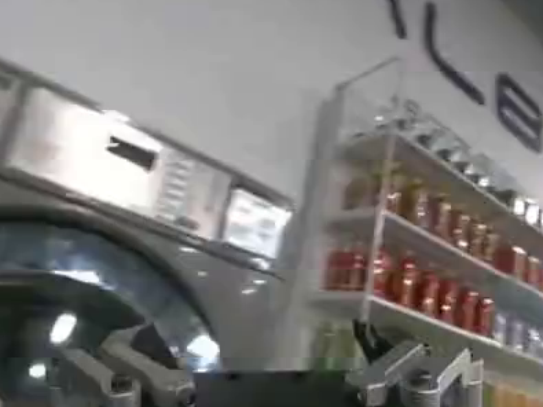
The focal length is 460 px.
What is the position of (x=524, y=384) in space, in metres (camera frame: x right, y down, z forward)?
(1.443, 1.036, 2.660)

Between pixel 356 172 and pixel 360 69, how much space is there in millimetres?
679

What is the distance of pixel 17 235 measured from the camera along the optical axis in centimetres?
50.5

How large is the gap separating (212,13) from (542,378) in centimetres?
264.9

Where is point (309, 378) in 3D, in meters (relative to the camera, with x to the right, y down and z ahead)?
(0.013, 0.059, 0.153)

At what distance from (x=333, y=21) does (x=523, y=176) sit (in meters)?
1.915

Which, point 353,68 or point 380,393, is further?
point 353,68

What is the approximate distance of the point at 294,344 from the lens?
1.859 meters

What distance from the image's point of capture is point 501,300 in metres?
2.510

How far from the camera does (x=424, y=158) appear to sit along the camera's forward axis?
6.394 feet

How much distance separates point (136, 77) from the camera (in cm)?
167.3

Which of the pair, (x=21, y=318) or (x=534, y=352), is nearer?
(x=21, y=318)

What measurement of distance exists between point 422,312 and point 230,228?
145.5 cm

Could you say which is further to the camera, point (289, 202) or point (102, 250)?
point (289, 202)

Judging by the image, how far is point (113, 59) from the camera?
1630mm

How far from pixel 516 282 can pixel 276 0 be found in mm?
1762

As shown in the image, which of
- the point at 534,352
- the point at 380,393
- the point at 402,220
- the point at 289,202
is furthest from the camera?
the point at 534,352

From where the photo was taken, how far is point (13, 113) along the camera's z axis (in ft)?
1.680

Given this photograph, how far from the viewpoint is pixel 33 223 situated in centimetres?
51.7

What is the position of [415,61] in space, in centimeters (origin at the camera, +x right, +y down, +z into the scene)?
(82.4, -81.6, 272.3)

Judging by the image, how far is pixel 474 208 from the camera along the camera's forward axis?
88.91 inches

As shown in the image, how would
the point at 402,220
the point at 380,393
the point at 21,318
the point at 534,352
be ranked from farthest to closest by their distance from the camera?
the point at 534,352, the point at 402,220, the point at 21,318, the point at 380,393

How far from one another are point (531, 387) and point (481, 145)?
1.492 m
